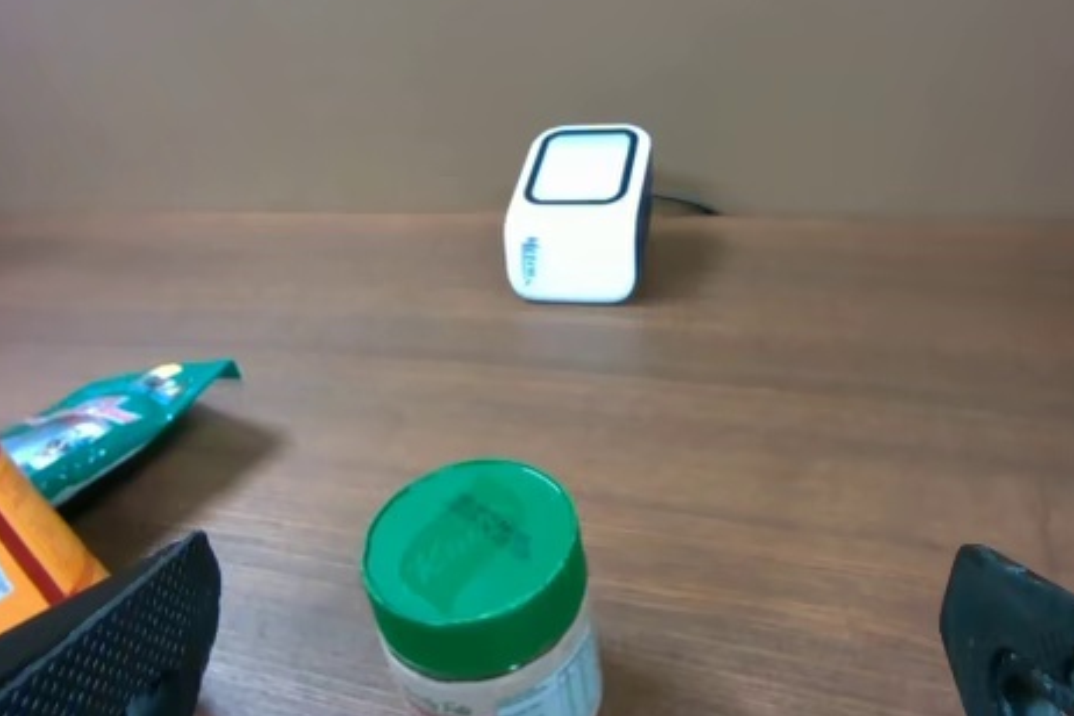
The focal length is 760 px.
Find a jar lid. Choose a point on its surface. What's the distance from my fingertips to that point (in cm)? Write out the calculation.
Where the fingertips would meet: at (579, 581), depth ≈ 9.5 cm
Jar lid: at (473, 566), depth ≈ 21.3 cm
Ahead = object depth - fingertip depth = 21.3 - 9.5 = 11.8 cm
Right of the fingertips ≈ -3.0 cm
Down from the fingertips ≈ 3.9 cm
Straight-line distance = √(ahead² + right² + down²) = √(11.8² + (-3.0)² + 3.9²) = 12.8 cm
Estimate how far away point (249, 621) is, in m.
0.310
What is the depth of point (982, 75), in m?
0.527
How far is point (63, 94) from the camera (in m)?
0.754
